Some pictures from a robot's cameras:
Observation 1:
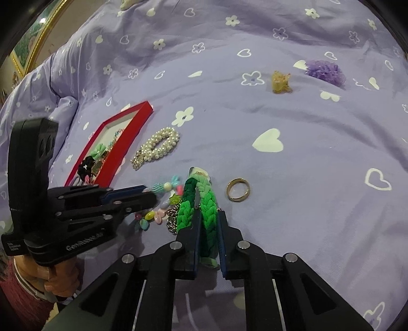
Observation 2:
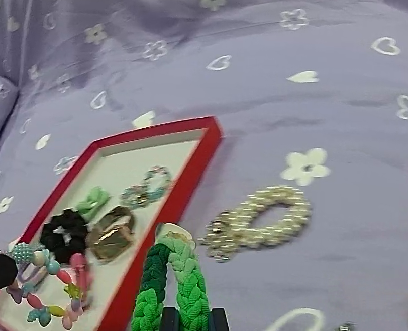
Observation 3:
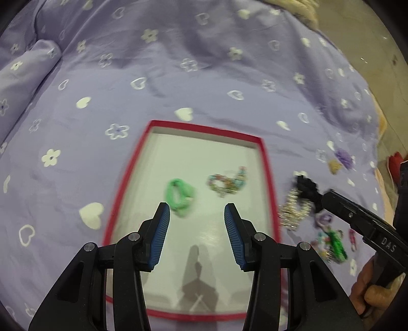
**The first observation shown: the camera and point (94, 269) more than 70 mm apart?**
Yep

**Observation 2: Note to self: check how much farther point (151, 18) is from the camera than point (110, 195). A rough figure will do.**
Around 161 mm deeper.

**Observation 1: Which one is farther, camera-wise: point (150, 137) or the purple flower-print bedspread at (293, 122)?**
It's point (150, 137).

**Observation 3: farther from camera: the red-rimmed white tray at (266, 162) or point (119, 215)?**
the red-rimmed white tray at (266, 162)

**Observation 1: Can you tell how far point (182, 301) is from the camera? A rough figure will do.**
Around 96 mm.

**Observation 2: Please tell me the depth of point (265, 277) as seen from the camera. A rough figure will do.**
The depth is 200 mm.

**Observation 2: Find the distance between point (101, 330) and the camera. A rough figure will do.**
Around 181 mm.

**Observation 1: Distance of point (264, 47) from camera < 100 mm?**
Nope

